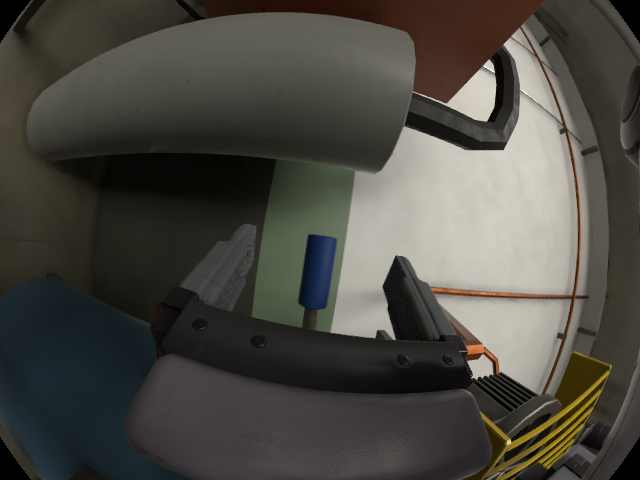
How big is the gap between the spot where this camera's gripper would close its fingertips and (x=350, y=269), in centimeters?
64.3

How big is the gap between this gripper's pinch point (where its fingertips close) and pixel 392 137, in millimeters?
252

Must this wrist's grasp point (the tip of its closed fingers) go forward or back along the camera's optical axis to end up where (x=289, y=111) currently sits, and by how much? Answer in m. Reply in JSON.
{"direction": "forward", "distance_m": 0.137}

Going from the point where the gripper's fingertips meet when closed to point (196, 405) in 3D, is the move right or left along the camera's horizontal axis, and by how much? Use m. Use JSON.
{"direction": "left", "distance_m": 0.029}

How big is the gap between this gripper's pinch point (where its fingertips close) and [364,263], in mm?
653

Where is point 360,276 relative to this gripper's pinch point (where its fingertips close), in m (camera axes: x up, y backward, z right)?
(-0.116, -0.629, 0.140)

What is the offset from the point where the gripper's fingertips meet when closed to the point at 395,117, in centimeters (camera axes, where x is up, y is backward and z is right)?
(18.9, -12.7, 10.6)

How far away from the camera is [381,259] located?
2.582ft

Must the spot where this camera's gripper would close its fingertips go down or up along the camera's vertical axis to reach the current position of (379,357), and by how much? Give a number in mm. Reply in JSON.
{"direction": "down", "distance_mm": 22}

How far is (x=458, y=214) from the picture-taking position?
807 mm

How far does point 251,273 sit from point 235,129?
546 millimetres

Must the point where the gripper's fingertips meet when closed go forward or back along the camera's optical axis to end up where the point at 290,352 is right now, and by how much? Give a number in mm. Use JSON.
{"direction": "back", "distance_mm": 98}

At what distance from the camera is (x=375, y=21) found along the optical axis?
1.077 feet

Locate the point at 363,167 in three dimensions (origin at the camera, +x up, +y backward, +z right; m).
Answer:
(0.132, -0.394, 0.079)

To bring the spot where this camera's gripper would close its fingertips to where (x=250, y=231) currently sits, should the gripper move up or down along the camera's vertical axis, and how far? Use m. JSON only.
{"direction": "up", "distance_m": 0.018}

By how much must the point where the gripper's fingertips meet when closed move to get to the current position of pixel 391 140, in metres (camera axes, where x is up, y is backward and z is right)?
(0.165, -0.159, 0.107)

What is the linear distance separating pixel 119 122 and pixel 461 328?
27.62 inches

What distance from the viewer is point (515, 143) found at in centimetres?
84.2

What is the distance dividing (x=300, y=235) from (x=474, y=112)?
41.82 inches

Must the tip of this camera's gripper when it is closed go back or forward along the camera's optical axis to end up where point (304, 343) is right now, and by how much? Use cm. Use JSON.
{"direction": "back", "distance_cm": 9.4}
